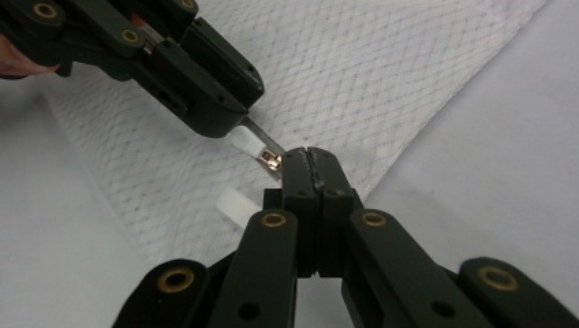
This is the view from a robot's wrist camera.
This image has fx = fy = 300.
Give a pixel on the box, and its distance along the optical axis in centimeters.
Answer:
not in frame
Point to the small metal zipper slider, then give the depth in centimeters.
Answer:
(272, 161), 13 cm
